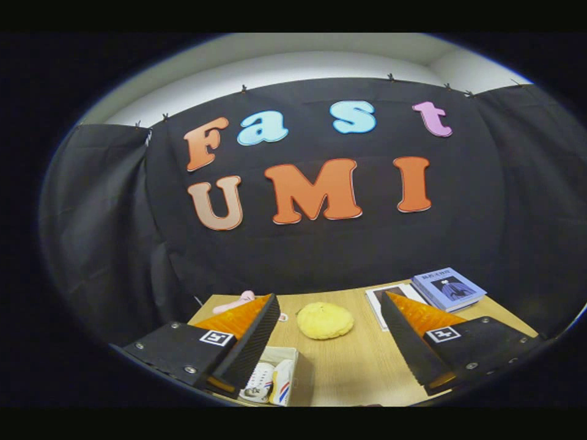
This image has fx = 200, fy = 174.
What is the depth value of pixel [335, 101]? 67.1 cm
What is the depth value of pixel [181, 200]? 87.6 cm
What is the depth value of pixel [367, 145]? 68.6 cm
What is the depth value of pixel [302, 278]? 82.7 cm
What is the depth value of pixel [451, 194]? 65.3 cm
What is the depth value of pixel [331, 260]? 79.0 cm
